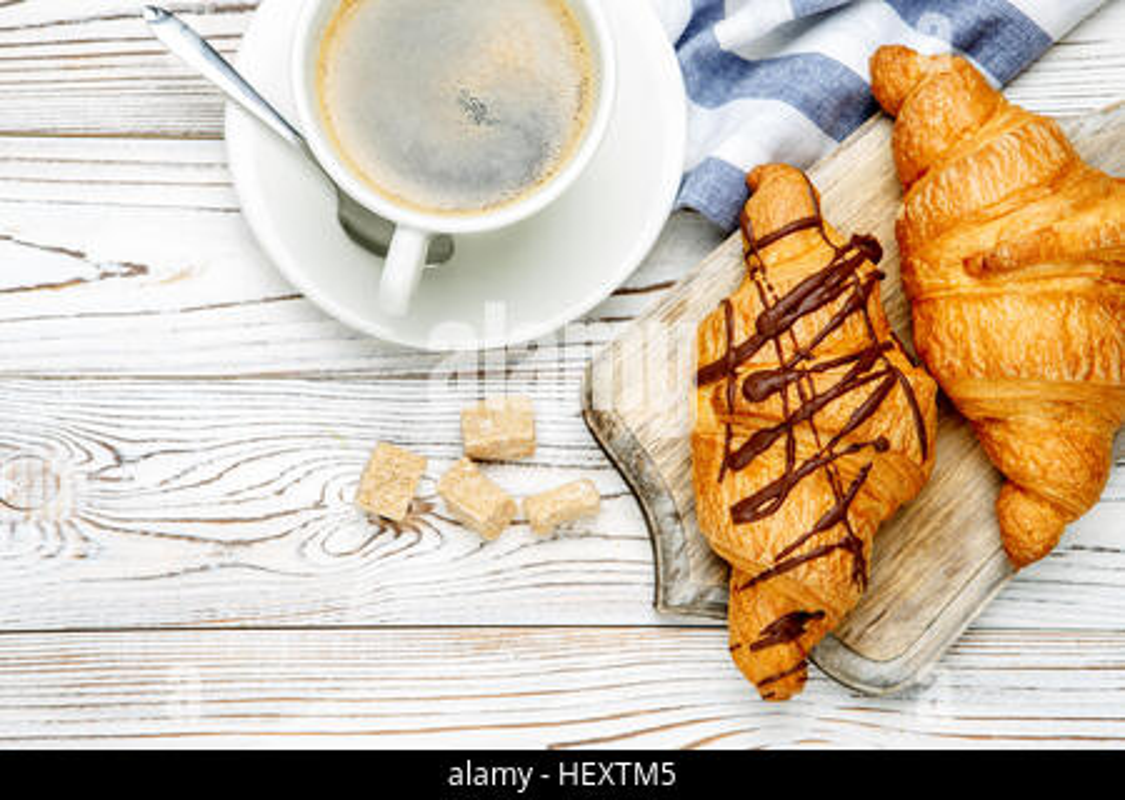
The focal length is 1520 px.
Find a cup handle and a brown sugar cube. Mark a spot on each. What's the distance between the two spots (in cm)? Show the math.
Cup handle: at (403, 268), depth ≈ 41.4 cm
Brown sugar cube: at (391, 481), depth ≈ 49.4 cm
Gap across the image ≈ 6.4 cm
Depth gap = 49.4 − 41.4 = 8.0 cm
Distance = √(gap across the image² + depth gap²) = √(6.4² + 8.0²) = 10.2 cm
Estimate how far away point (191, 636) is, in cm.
50.4
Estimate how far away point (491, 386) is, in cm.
50.6
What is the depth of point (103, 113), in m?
0.508
